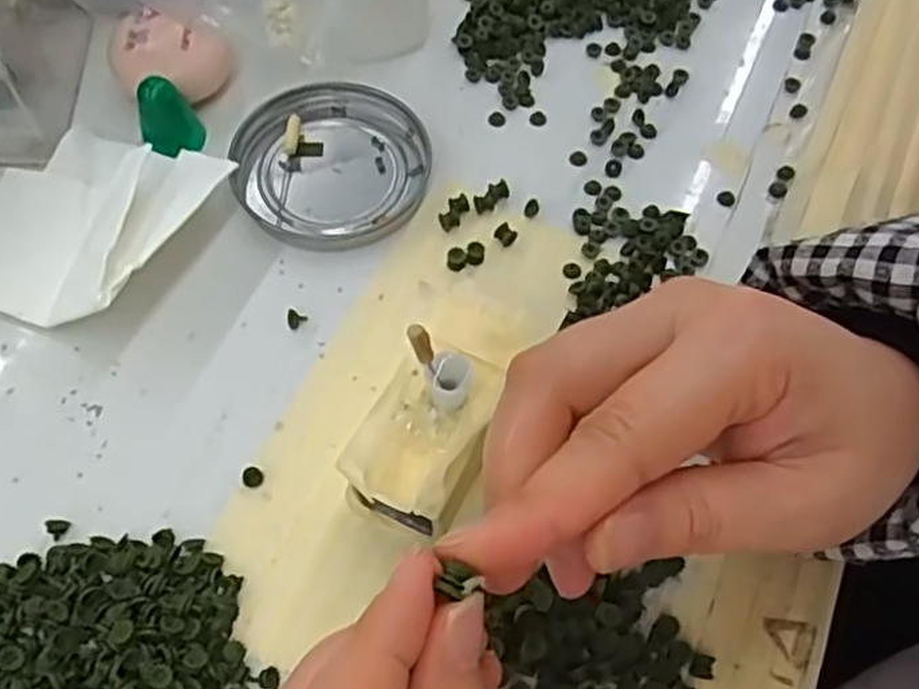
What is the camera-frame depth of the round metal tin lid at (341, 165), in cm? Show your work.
Opposite edges: (228, 157), (431, 157)
True span across the line of sight ≈ 8.3 cm
Span in the image = 431 - 228 = 203 px
Focal length ≈ 810 px
Depth = focal length * true span / span in the image = 810 * 8.3 / 203 = 33.1 cm
